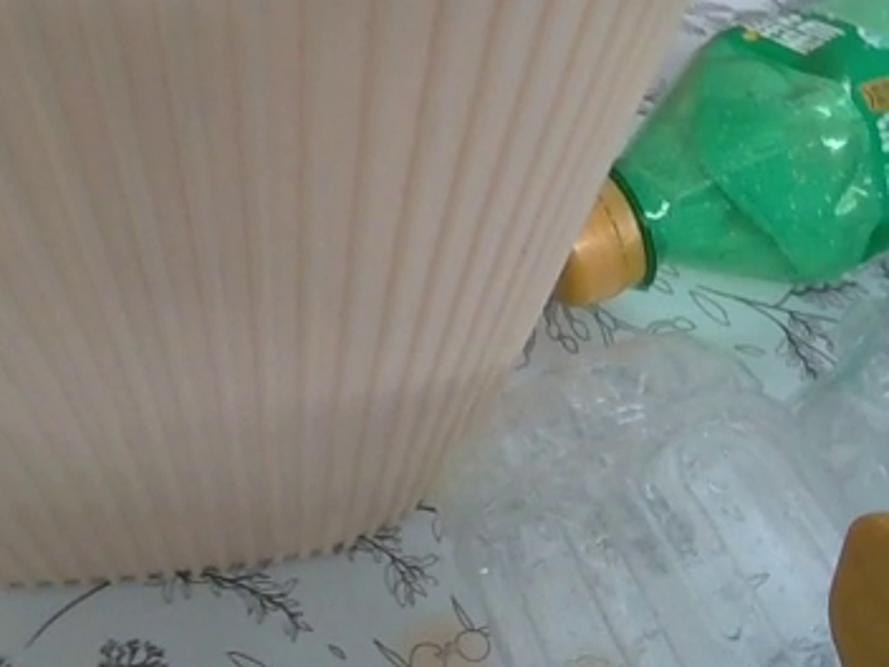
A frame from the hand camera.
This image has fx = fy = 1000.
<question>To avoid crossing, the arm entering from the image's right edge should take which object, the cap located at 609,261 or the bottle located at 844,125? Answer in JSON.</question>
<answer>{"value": "the bottle"}</answer>
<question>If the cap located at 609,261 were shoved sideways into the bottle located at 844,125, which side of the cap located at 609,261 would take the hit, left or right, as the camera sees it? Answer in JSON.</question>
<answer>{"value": "right"}</answer>
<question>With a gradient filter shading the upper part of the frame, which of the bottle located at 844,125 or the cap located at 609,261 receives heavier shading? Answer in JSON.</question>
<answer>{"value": "the bottle"}</answer>
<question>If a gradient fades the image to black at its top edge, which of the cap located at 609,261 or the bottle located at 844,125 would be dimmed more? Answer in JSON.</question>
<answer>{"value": "the bottle"}</answer>
